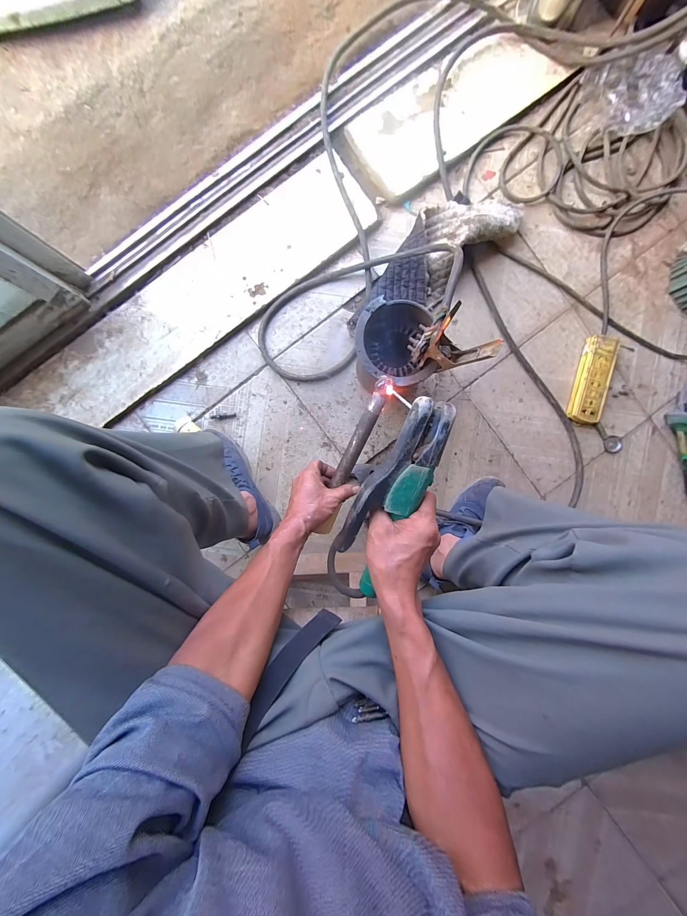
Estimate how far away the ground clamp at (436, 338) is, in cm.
45.3
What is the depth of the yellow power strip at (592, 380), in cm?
66.8
